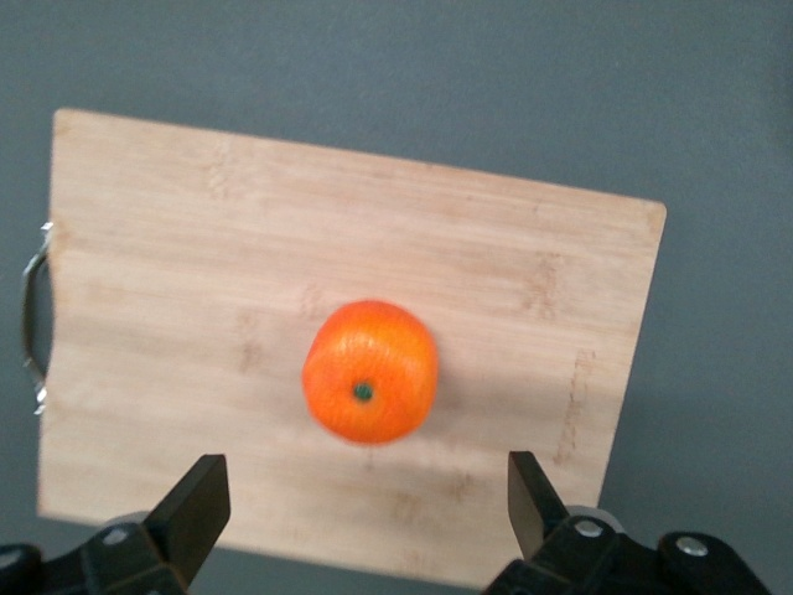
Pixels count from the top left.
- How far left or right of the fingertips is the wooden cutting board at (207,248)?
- Left by 9.6 cm.
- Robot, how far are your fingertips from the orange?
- 6.0 cm.
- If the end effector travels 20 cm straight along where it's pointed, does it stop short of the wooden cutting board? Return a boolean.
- False
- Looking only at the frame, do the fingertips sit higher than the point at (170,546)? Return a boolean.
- True.
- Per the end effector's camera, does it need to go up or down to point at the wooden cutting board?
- Up.
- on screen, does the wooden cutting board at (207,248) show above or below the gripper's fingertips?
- Above.
